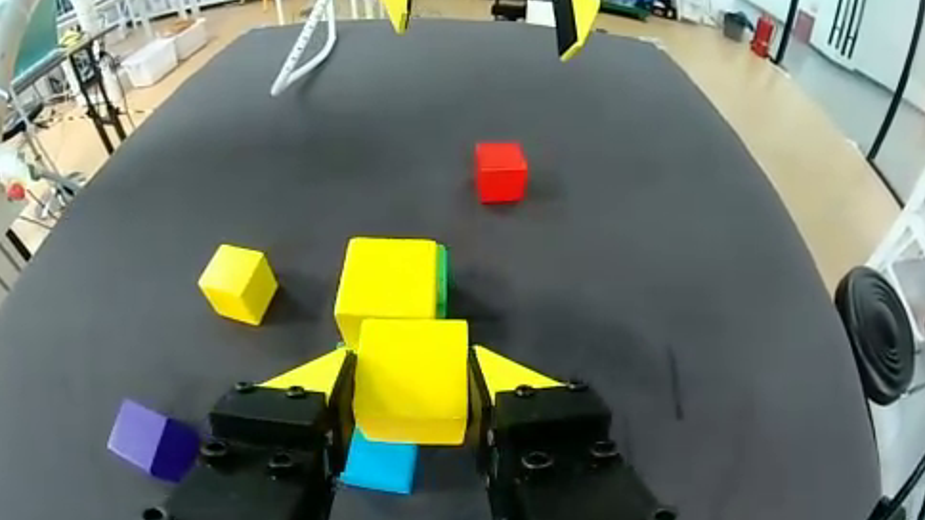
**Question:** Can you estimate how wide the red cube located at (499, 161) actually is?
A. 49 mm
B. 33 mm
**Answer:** B. 33 mm

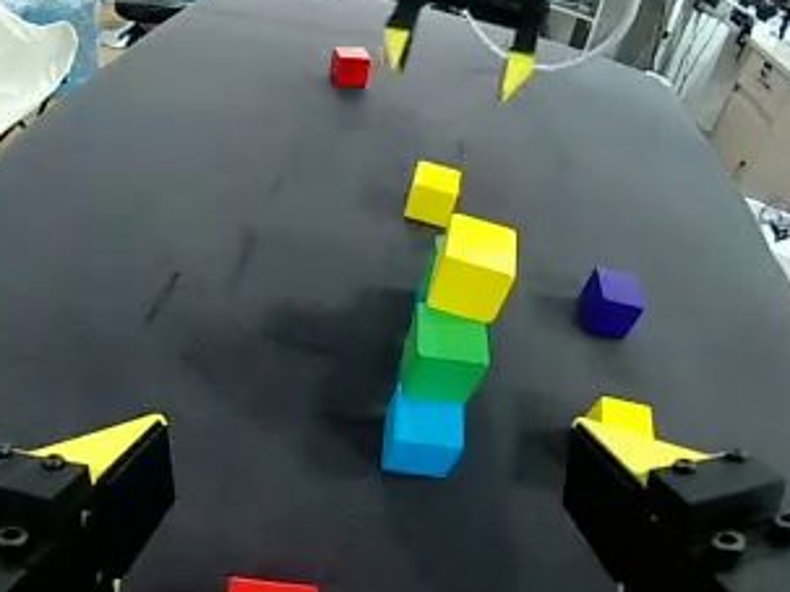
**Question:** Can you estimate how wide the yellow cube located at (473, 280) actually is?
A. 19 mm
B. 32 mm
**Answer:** B. 32 mm

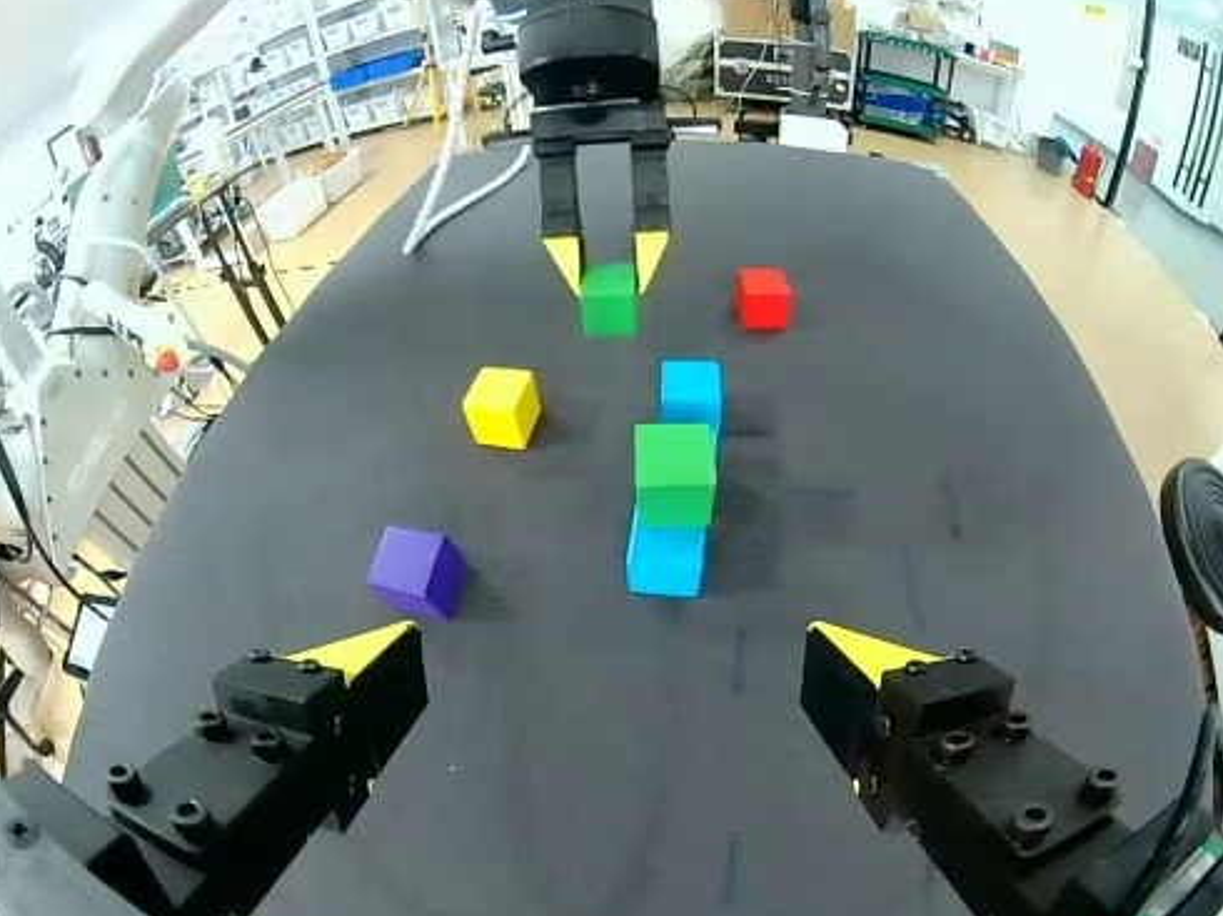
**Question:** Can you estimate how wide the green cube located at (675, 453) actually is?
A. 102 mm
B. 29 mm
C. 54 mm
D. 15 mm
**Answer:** B. 29 mm

